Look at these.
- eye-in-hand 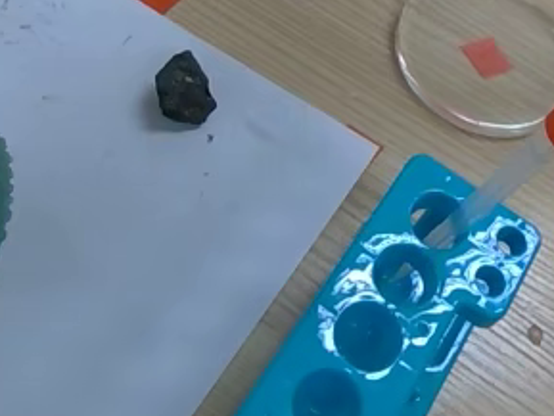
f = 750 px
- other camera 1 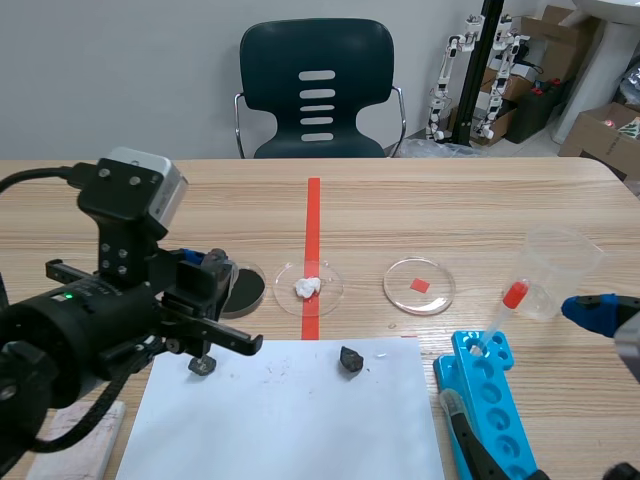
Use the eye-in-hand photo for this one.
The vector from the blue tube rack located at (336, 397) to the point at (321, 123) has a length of 136 millimetres.
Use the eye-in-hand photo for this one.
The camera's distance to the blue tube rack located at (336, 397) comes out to 224 millimetres.
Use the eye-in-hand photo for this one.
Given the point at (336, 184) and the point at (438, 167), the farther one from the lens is the point at (336, 184).
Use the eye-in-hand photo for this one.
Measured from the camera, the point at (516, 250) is 233 millimetres away.
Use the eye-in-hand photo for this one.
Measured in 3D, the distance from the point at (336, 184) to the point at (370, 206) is 17 millimetres.
